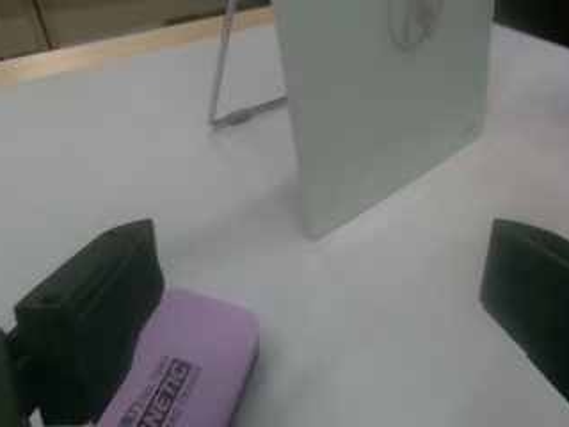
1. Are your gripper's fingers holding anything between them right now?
No, the fingers are open.
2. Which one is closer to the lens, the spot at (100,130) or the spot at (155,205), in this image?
spot at (155,205)
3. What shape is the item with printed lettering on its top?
It is a rectangular block with rounded corners.
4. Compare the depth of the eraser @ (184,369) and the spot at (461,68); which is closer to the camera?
eraser @ (184,369)
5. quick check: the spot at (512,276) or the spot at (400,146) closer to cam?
spot at (512,276)
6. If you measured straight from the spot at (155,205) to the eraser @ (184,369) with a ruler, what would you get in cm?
13.5
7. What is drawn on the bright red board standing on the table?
The board is pale green-white, not red; it has a dark scribble.
